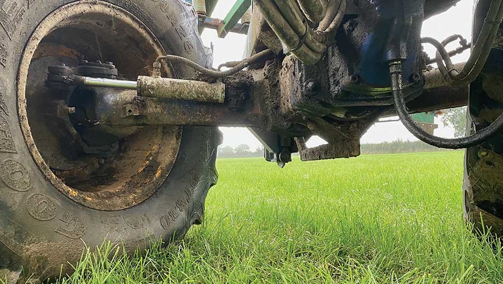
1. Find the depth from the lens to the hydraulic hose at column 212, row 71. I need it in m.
1.63 m.
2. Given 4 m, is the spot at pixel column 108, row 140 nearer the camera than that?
Yes.
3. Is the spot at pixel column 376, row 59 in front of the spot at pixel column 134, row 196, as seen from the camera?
Yes.
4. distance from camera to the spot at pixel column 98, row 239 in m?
1.46 m.
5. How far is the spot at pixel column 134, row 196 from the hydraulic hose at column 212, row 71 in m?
0.54 m.
